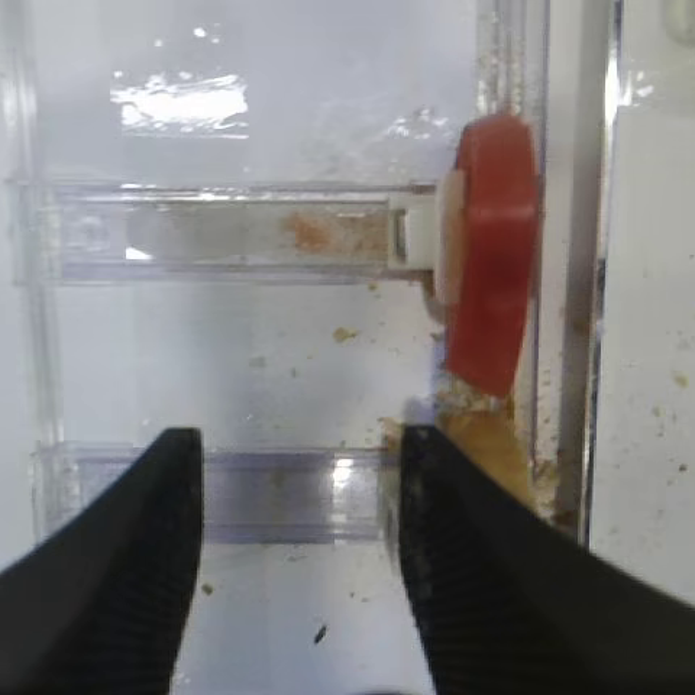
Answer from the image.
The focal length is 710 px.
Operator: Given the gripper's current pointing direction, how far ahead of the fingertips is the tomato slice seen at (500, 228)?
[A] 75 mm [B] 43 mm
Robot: A
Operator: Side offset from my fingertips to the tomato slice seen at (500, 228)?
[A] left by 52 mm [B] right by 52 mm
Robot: B
